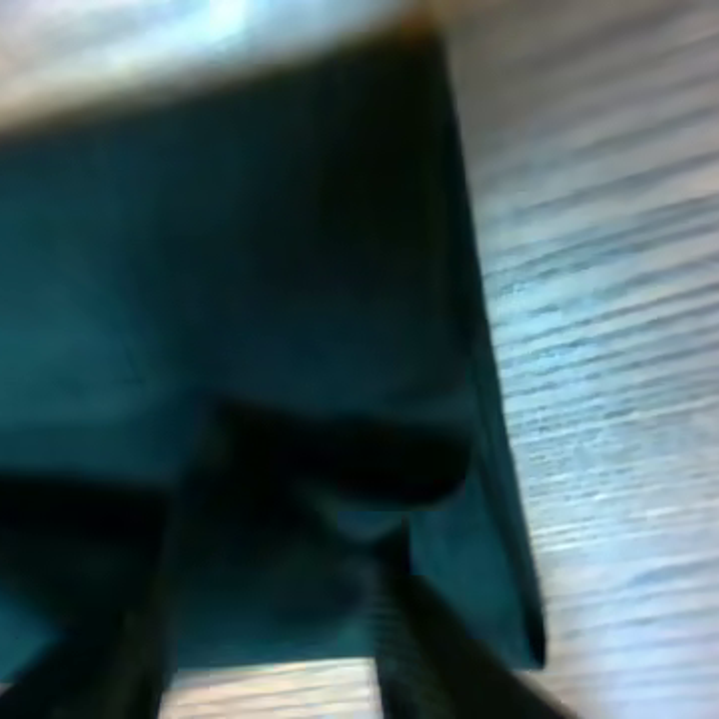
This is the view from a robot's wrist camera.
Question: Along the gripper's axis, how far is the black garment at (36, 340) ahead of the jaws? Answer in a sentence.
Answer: The gripper's remaining advance to be level with the black garment at (36, 340) is 5.1 cm.

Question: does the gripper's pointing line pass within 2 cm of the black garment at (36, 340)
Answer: no

